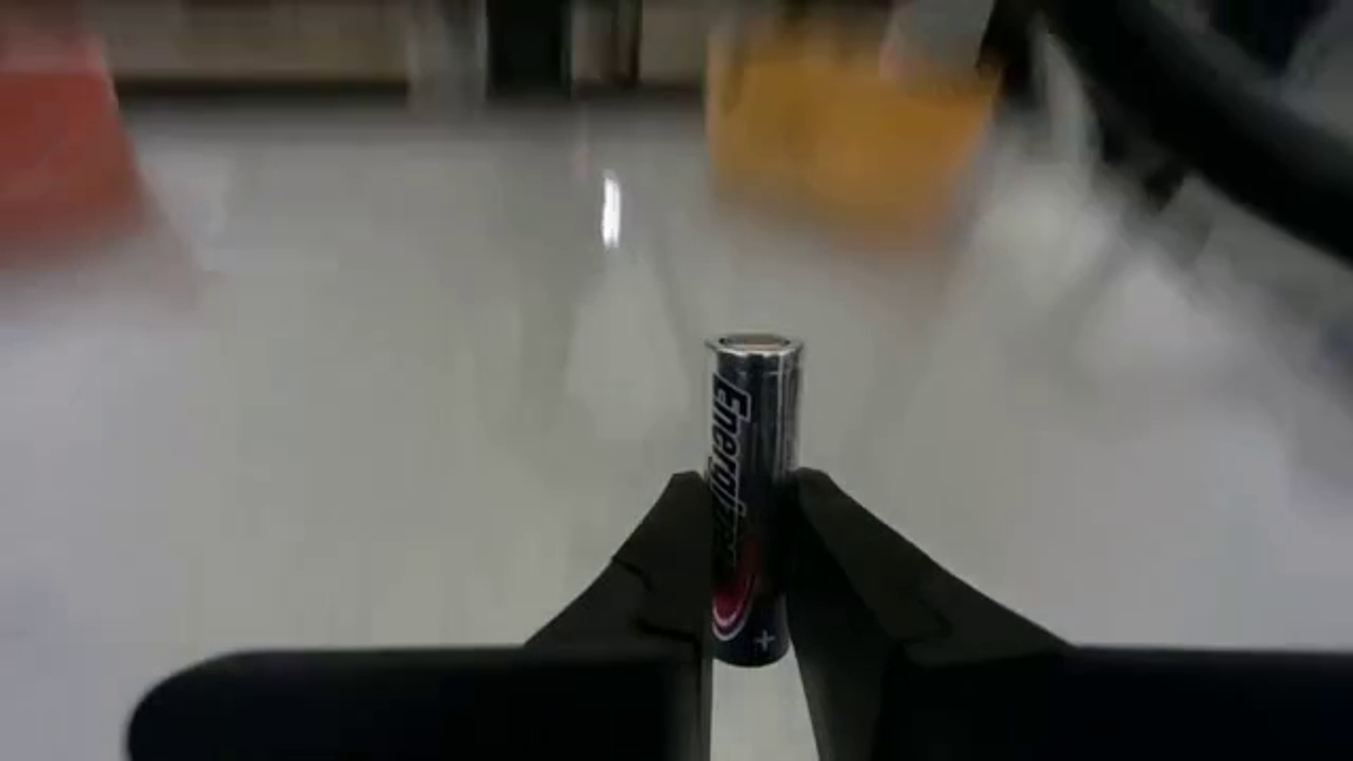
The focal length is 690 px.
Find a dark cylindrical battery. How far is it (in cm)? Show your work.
Pixel: (753, 358)
Endpoints: (713, 499), (789, 500)
Size in the image = √((789 - 713)² + (500 - 499)²) = 76 px
Real size ≈ 1.0 cm
Depth = focal length · real size / size in the image = 690 · 1.0 / 76 = 9.1 cm
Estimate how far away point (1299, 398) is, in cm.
28.4
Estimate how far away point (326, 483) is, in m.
0.224
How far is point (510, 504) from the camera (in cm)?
22.4
